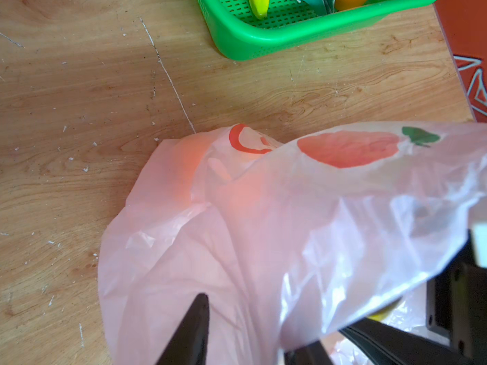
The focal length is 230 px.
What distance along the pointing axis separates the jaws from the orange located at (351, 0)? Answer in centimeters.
about 36.3 centimeters
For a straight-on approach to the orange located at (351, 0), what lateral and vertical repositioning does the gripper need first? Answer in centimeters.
right 16.9 centimeters and up 15.3 centimeters
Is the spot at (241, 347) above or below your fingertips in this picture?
below
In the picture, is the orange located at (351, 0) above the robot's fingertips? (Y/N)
Y
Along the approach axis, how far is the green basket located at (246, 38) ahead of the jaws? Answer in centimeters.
about 19.2 centimeters
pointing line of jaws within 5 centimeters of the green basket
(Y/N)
N
